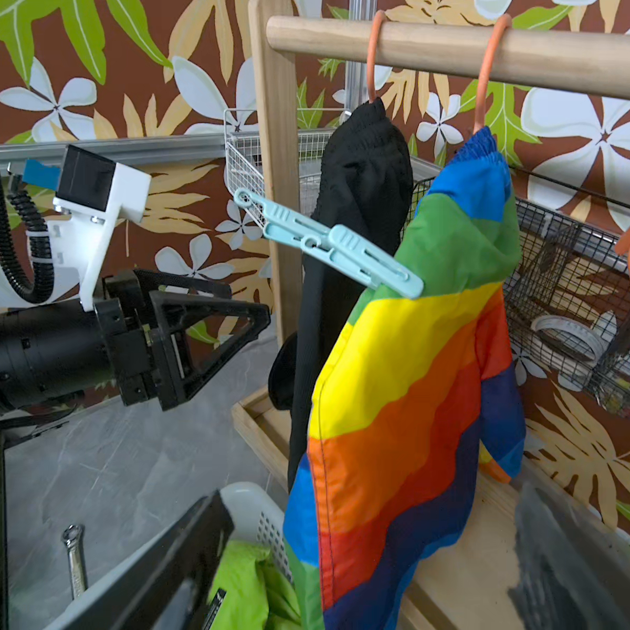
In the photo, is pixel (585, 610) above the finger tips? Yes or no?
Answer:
No.
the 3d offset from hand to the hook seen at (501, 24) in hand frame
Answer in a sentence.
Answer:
That's 8.4 centimeters right, 14.2 centimeters up and 22.1 centimeters forward.
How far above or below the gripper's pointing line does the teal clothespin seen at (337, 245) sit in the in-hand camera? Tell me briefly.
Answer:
3.3 centimeters up in the tool frame.
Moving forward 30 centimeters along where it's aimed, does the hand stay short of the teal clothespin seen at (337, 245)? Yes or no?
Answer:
No
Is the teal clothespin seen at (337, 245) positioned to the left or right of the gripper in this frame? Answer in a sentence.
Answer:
I'd say left.
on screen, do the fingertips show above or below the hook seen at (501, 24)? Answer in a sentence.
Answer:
In the photo, the fingertips are below the hook seen at (501, 24).
